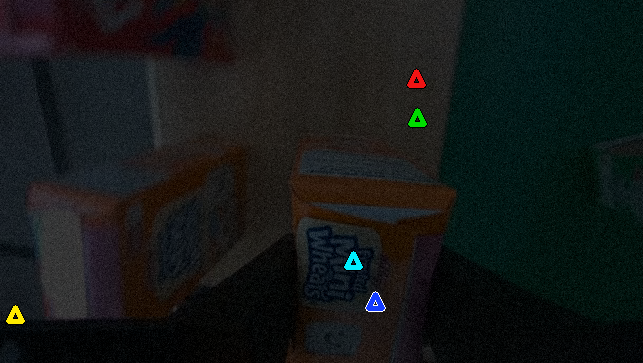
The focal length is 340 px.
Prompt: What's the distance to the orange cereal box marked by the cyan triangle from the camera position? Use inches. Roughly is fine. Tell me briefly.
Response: Close to 3 in.

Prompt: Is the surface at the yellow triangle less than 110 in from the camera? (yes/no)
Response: yes

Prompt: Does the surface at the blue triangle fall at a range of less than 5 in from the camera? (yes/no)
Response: yes

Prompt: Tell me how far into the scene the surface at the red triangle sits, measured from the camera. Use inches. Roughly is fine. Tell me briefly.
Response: Roughly 8 in.

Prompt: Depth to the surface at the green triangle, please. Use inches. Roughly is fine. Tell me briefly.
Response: Roughly 8 in.

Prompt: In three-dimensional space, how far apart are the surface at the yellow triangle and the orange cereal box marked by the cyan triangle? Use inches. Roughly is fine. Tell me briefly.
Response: Somewhere around 89 in.

